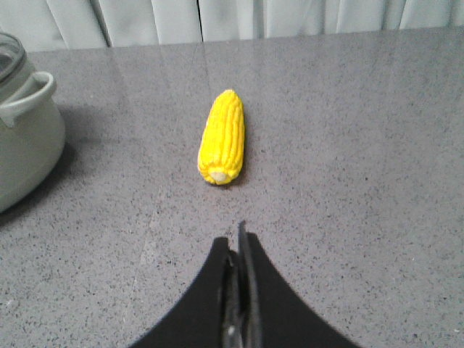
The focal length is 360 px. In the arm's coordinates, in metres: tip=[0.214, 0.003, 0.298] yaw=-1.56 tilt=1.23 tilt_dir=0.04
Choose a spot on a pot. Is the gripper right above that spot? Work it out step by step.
Pot: at (31, 121)
Spot straight below the gripper: below the picture
Error right in the picture ~ -0.223 m
Error up in the picture ~ 0.255 m
Picture right, in the arm's axes = (cos(yaw), sin(yaw)) = (cos(-1.56), sin(-1.56)) = (0.011, -1.000)
Picture up, in the arm's axes = (-sin(yaw), cos(yaw)) = (1.000, 0.011)
Move = error right * picture right + error up * picture up = -0.223 * (0.011, -1.000) + 0.255 * (1.000, 0.011) = (0.253, 0.226) m
New position = tip + move = (0.214, 0.003) + (0.253, 0.226) = (0.467, 0.229) m
Length of the move = sqrt(0.253**2 + 0.226**2) = 0.339 m
Lined up (within 0.02 m)? 0.339 >= 0.02, so no
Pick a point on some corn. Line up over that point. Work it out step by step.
Corn: at (221, 148)
Spot straight below the gripper: below the picture
Error right in the picture ~ -0.027 m
Error up in the picture ~ 0.249 m
Picture right, in the arm's axes = (cos(yaw), sin(yaw)) = (cos(-1.56), sin(-1.56)) = (0.011, -1.000)
Picture up, in the arm's axes = (-sin(yaw), cos(yaw)) = (1.000, 0.011)
Move = error right * picture right + error up * picture up = -0.027 * (0.011, -1.000) + 0.249 * (1.000, 0.011) = (0.249, 0.030) m
New position = tip + move = (0.214, 0.003) + (0.249, 0.030) = (0.463, 0.033) m
Length of the move = sqrt(0.249**2 + 0.030**2) = 0.251 m
Lined up to begin with (within 0.02 m)? 0.251 >= 0.02, so no
